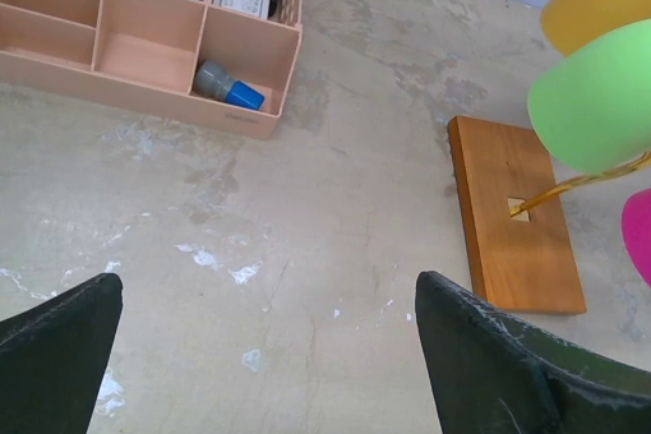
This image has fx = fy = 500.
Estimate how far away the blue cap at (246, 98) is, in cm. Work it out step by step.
Actual size ≈ 3.2 cm
Edges: (230, 90), (261, 106)
Apparent size = √((261 - 230)² + (106 - 90)²) = 35 px
Depth = focal length · actual size / apparent size = 500 · 3.2 / 35 = 45.7 cm
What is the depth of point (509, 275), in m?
0.483
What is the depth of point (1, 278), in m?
0.363
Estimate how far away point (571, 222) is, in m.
0.565
